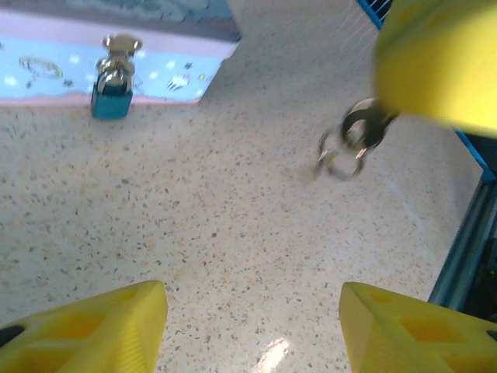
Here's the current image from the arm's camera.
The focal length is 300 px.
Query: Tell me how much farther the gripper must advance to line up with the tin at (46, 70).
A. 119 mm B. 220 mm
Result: A
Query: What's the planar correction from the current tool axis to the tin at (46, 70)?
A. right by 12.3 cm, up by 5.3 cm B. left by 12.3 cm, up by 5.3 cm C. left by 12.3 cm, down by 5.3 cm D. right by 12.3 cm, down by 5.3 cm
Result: B
